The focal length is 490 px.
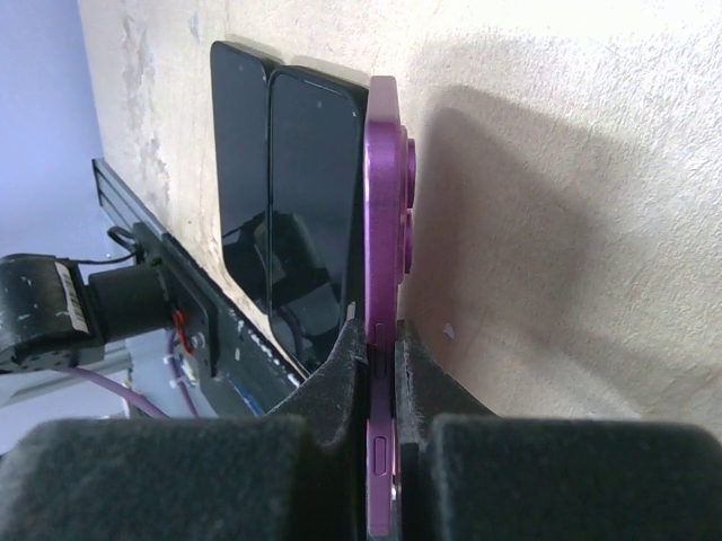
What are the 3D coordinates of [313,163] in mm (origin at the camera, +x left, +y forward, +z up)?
(20, 212, 45)

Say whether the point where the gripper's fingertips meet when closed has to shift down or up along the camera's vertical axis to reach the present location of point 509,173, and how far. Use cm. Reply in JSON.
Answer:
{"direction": "up", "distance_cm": 4.7}

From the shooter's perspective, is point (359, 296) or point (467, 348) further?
point (359, 296)

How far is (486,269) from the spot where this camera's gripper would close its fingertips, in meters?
0.041

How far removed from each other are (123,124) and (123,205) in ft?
0.370

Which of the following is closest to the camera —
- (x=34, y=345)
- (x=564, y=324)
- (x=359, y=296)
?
(x=564, y=324)

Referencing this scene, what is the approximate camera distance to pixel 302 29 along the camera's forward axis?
214mm

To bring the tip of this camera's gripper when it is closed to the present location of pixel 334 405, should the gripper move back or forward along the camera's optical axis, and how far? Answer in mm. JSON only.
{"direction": "back", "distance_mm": 66}

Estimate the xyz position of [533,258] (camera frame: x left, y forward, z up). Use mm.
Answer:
(-51, 144, 3)

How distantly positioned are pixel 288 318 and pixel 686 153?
0.205 meters

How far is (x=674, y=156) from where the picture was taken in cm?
10.7

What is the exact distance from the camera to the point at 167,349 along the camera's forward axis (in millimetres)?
530

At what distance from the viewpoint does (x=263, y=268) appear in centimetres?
28.2

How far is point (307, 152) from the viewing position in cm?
21.3

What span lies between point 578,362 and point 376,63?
12.5 centimetres

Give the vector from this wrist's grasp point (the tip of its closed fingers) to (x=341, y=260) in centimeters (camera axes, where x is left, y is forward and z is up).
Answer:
(1.5, 6.2, 2.2)

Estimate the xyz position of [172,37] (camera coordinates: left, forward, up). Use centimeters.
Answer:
(12.9, 34.3, 15.9)

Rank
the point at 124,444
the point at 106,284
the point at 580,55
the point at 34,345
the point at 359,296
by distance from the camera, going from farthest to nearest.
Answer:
the point at 106,284, the point at 34,345, the point at 359,296, the point at 580,55, the point at 124,444

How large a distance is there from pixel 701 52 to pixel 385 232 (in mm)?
76

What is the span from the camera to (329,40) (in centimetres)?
20.1

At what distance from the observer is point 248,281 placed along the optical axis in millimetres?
308

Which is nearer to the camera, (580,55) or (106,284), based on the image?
(580,55)

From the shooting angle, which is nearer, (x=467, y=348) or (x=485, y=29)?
(x=485, y=29)

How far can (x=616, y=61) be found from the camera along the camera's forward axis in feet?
0.370

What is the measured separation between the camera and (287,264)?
0.839 feet

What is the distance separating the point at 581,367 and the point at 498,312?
3.2cm

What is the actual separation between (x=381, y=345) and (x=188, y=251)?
34.4cm
